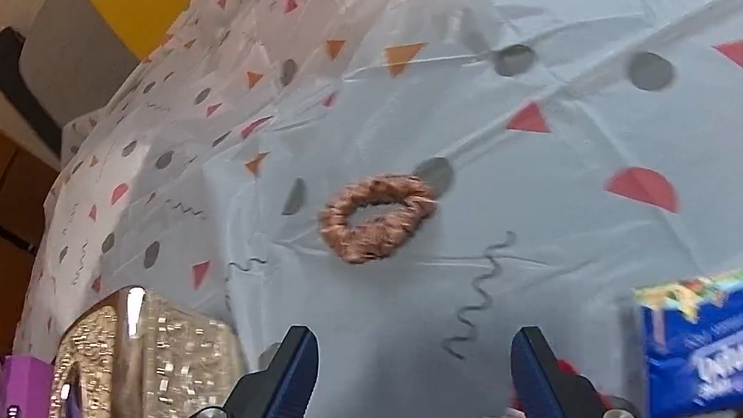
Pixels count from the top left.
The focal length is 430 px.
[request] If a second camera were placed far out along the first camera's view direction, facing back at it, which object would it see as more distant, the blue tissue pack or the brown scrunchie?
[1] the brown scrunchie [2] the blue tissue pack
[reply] 2
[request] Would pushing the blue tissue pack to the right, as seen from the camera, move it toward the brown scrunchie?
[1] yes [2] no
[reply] 2
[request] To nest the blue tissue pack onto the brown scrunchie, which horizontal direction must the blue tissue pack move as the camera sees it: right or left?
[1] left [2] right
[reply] 1
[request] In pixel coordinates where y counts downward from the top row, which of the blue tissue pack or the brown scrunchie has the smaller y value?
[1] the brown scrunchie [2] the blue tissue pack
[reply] 1
